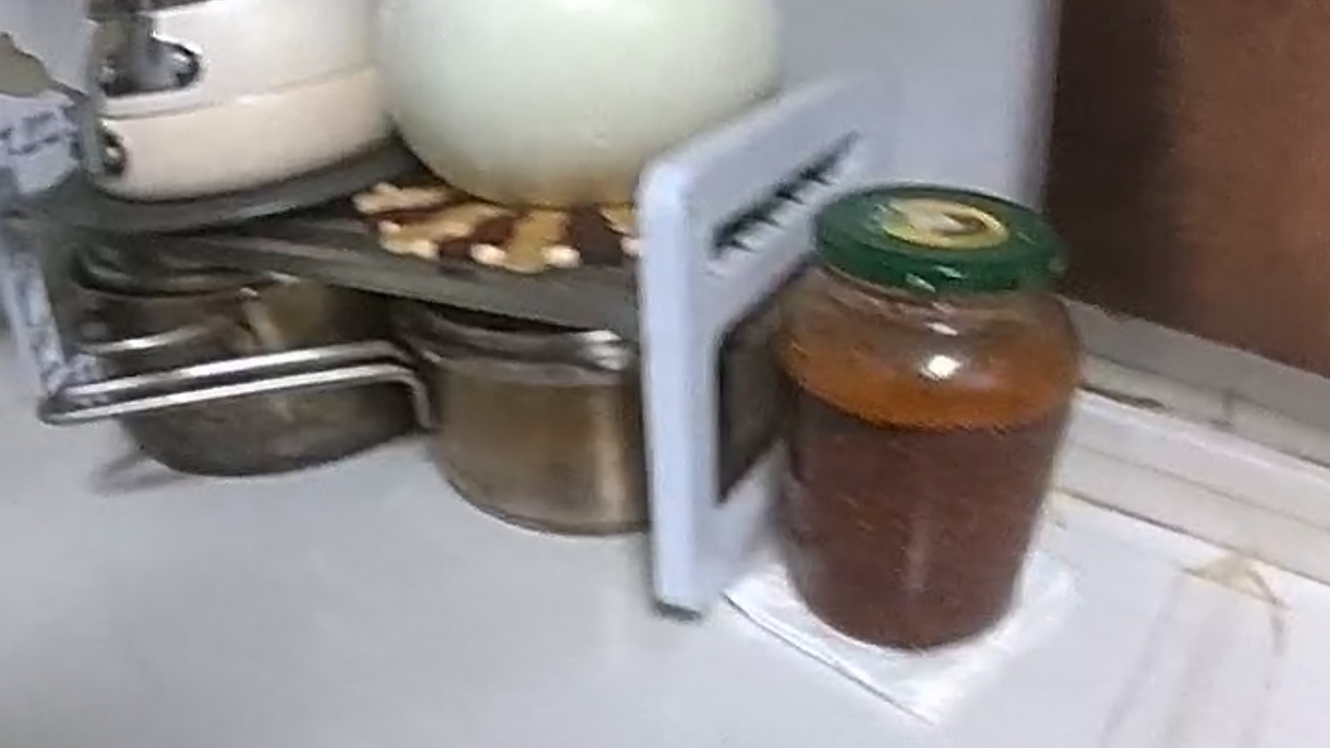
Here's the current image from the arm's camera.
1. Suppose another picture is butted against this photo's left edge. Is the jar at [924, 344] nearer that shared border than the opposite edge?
No.
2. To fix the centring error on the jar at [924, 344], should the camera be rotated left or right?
Right.
